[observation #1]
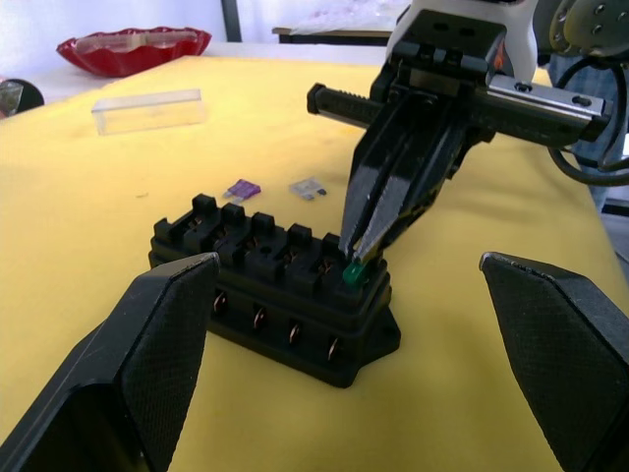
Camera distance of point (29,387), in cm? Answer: 12.7 cm
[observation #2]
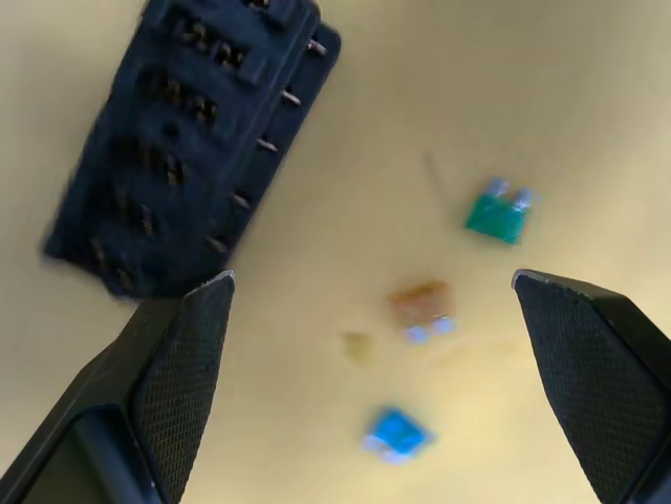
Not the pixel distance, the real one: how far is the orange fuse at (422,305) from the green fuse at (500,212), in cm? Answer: 3.7 cm
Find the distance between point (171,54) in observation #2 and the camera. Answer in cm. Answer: 9.2 cm
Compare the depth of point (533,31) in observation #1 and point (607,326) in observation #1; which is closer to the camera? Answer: point (607,326) in observation #1
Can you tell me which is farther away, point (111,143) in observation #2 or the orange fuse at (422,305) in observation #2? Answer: the orange fuse at (422,305) in observation #2
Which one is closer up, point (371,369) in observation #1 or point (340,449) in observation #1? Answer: point (340,449) in observation #1
